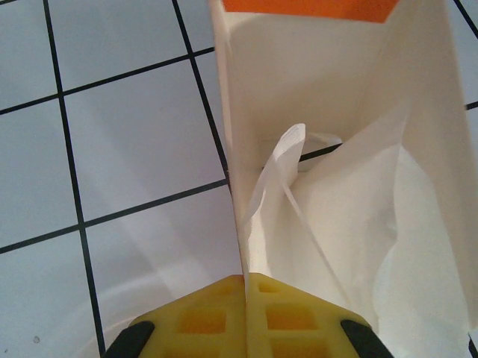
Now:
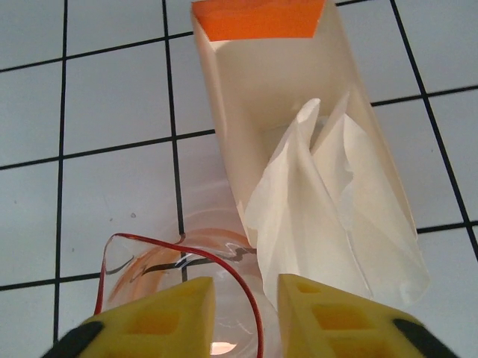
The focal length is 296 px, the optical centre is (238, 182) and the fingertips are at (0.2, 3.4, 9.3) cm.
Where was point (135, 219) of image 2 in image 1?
[39, 345]
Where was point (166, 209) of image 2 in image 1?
[80, 324]
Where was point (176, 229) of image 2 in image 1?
[96, 350]
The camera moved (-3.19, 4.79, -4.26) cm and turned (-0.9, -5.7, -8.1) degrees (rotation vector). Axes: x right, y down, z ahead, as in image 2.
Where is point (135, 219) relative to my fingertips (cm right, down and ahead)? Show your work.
Same point in image 1: (39, 345)
Lens distortion: small
Without the rotation = (39, 345) rotated by (0.9, 5.7, 8.1) degrees = (62, 304)
Shift in y = 304 - 219 = 85 px
Pixels from centre = 304 - 182 = 122 px
Depth = (focal length * move down - pixels from centre * move ahead) / shift = (296 * 4.79 - 122 * (-4.26)) / 85 = (1417.84 - (-519.72)) / 85 = 1937.56 / 85 = 22.8 cm
Right of the camera = (x - centre x) * depth / focal length = (135 - 238) * 22.8 / 296 = -7.9 cm
Down from the camera = (y - centre y) * depth / focal length = (219 - 182) * 22.8 / 296 = 2.9 cm
From the fingertips = (right, down, depth) - fingertips = (-7.9, 2.9, 22.8) - (0.2, 3.4, 9.3) = (-8.1, -0.5, 13.5) cm
Would closing now pinch that exact spot? no
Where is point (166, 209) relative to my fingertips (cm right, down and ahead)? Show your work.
Same point in image 1: (80, 324)
Lens distortion: small
Without the rotation = (80, 324) rotated by (0.9, 5.7, 8.1) degrees = (100, 291)
Shift in y = 291 - 209 = 82 px
Pixels from centre = 291 - 182 = 109 px
Depth = (focal length * move down - pixels from centre * move ahead) / shift = (296 * 4.79 - 109 * (-4.26)) / 82 = (1417.84 - (-464.34)) / 82 = 1882.18 / 82 = 23.0 cm
Right of the camera = (x - centre x) * depth / focal length = (166 - 238) * 23.0 / 296 = -5.6 cm
Down from the camera = (y - centre y) * depth / focal length = (209 - 182) * 23.0 / 296 = 2.1 cm
From the fingertips = (right, down, depth) - fingertips = (-5.6, 2.1, 23.0) - (0.2, 3.4, 9.3) = (-5.8, -1.3, 13.7) cm
Would closing now pinch that exact spot? no
